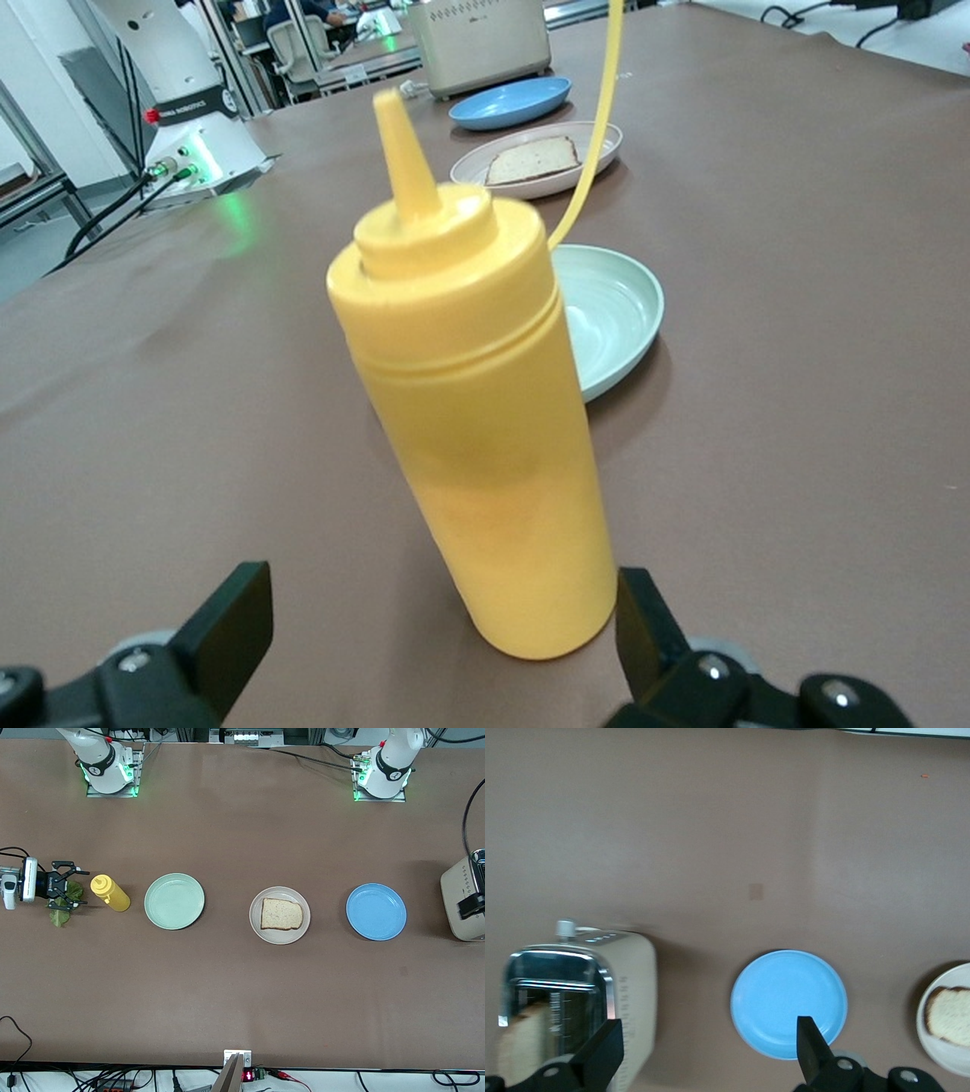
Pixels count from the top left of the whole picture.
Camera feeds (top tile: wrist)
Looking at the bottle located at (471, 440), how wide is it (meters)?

0.059 meters.

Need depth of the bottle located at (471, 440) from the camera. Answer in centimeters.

15.8 centimeters.

